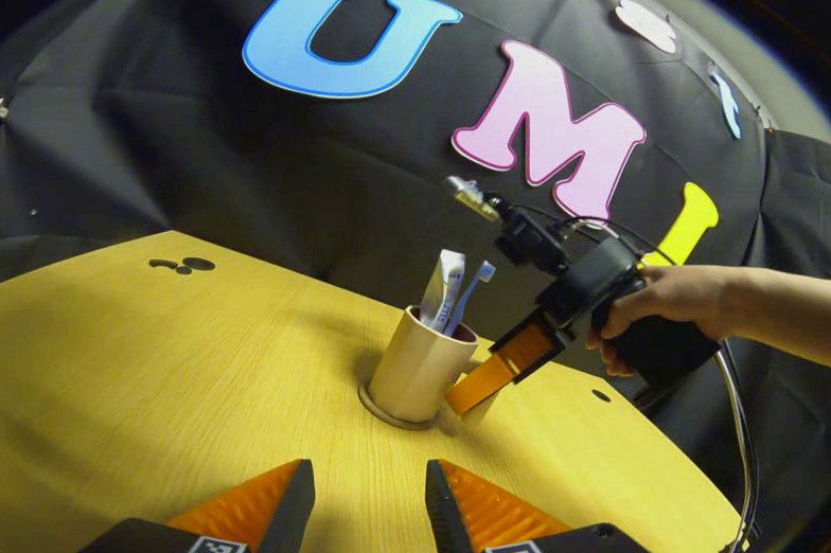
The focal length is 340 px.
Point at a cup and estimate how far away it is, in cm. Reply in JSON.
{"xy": [427, 356], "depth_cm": 28.1}
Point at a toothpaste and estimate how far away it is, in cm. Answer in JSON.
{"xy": [446, 279], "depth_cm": 28.8}
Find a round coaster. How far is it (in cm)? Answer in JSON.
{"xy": [390, 420], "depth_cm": 29.7}
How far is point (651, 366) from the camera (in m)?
0.190
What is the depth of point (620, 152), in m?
0.450
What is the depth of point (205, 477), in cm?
16.3
